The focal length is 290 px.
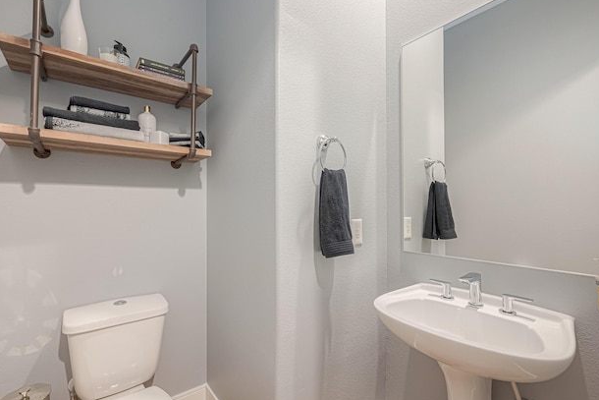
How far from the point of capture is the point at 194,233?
5.43ft

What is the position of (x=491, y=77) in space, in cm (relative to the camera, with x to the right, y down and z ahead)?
(77, -49, 115)

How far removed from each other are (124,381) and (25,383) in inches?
16.7

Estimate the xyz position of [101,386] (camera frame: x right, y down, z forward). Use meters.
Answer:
(-0.81, 0.76, 1.17)

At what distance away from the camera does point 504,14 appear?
3.65 feet

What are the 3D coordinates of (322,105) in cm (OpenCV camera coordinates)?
(10, -41, 124)

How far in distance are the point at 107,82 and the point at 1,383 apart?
1.35 metres

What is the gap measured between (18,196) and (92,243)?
1.12ft

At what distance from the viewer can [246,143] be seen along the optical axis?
128 cm

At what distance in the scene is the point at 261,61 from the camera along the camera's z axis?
1173 mm

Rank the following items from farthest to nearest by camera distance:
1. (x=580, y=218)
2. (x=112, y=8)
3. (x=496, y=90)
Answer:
1. (x=112, y=8)
2. (x=496, y=90)
3. (x=580, y=218)

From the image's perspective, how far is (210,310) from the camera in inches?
64.8

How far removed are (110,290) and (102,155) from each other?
0.66m

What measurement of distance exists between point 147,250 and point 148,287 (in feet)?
0.64

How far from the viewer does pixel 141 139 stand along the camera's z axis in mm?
1255

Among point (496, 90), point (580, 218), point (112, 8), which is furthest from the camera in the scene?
point (112, 8)

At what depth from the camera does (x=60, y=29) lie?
47.5 inches

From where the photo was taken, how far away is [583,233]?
948mm

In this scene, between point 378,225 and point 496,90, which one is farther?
point 378,225

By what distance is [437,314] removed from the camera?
1141 mm

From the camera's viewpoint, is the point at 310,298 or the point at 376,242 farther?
the point at 376,242

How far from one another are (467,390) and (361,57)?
1.43m

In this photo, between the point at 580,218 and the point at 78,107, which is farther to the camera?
the point at 78,107
